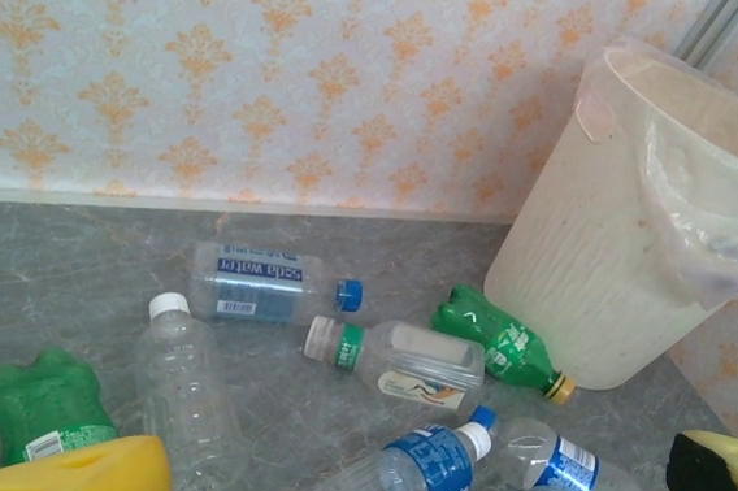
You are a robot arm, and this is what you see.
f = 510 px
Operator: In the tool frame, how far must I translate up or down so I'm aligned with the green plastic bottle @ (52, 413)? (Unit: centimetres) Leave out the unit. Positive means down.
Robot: 14.2
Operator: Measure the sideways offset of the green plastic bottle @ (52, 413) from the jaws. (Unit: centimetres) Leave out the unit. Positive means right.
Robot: -22.2
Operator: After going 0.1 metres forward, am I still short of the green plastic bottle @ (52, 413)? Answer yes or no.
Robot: yes
